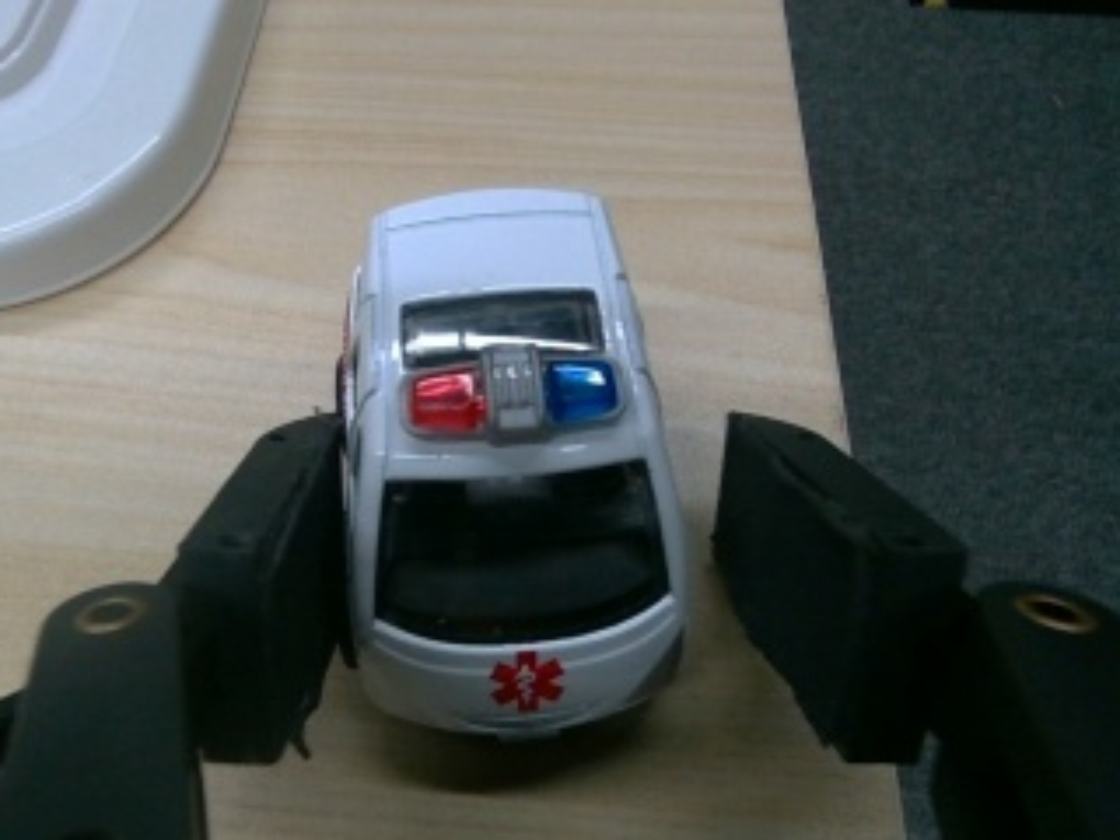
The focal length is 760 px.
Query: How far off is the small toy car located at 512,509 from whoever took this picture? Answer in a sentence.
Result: From the lens, the small toy car located at 512,509 is about 7.6 centimeters away.
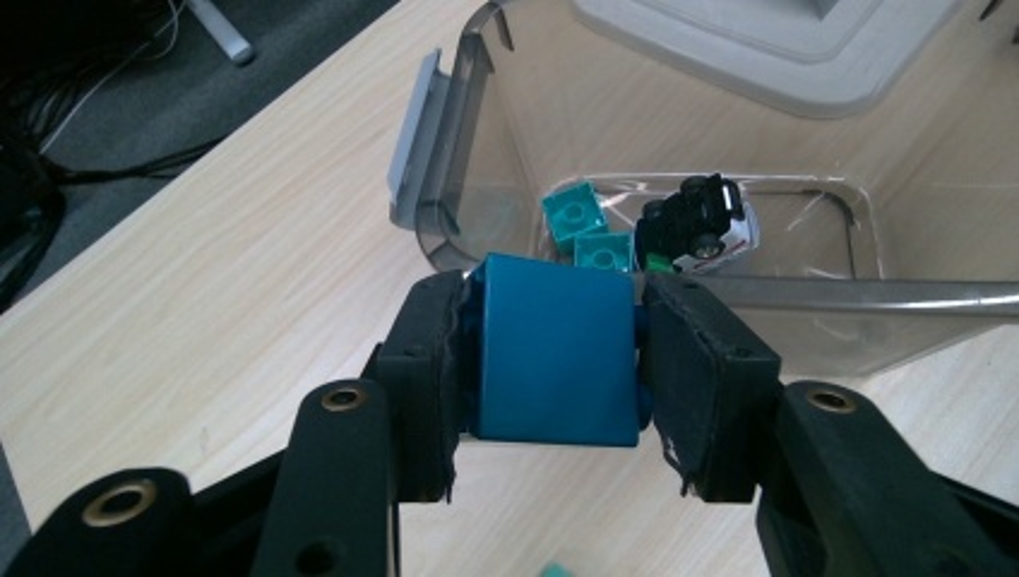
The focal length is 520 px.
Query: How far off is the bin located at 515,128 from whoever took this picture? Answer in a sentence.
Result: From the lens, the bin located at 515,128 is about 29.3 centimeters away.
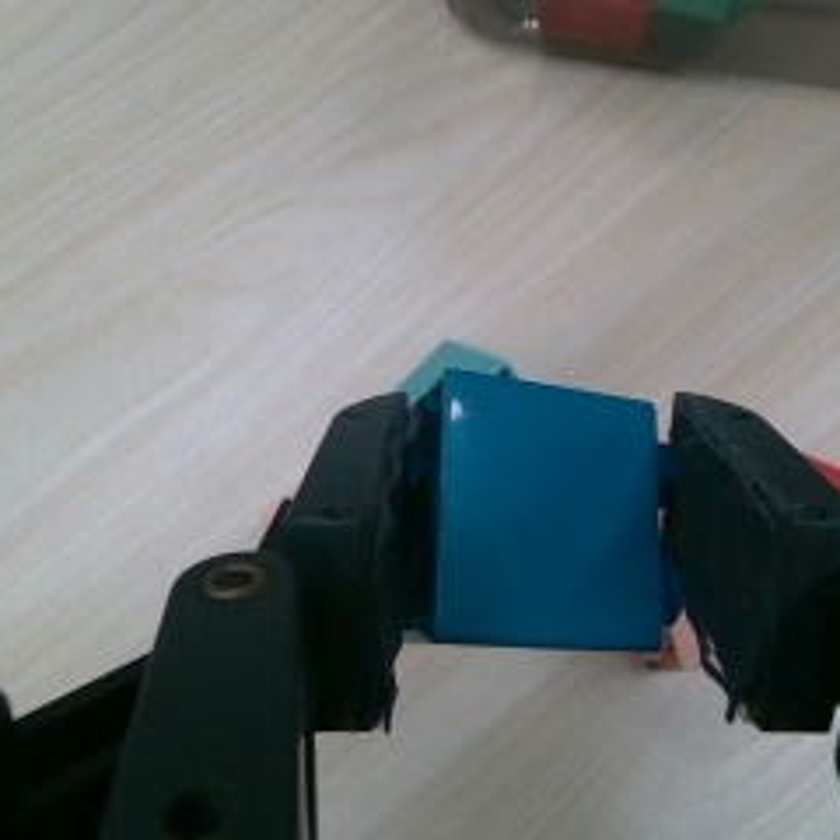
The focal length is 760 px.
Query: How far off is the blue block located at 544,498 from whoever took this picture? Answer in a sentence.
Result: From the lens, the blue block located at 544,498 is about 9.5 centimeters away.
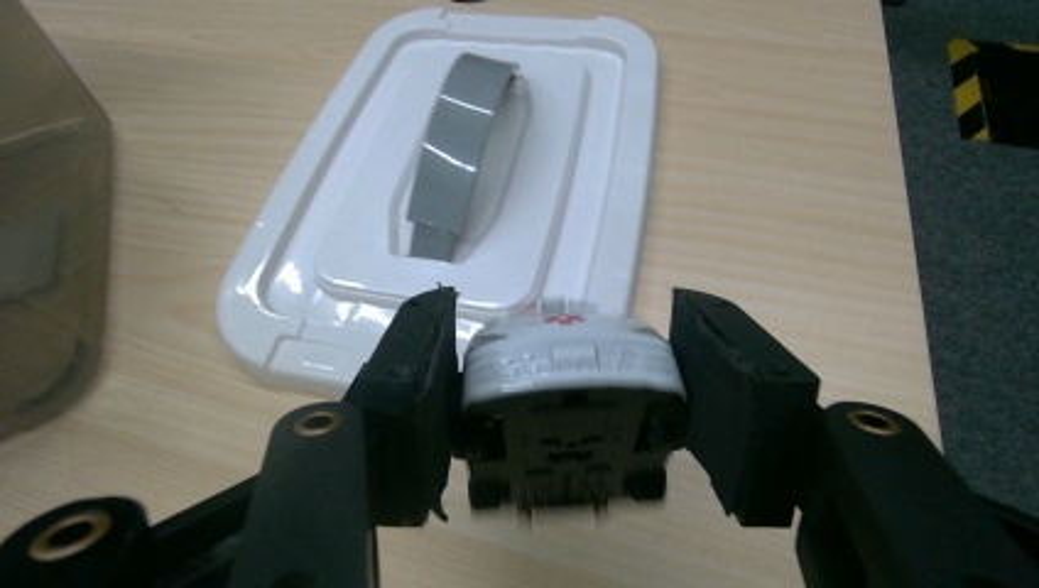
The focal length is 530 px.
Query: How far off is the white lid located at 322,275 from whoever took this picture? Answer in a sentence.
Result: From the lens, the white lid located at 322,275 is about 22.8 centimeters away.
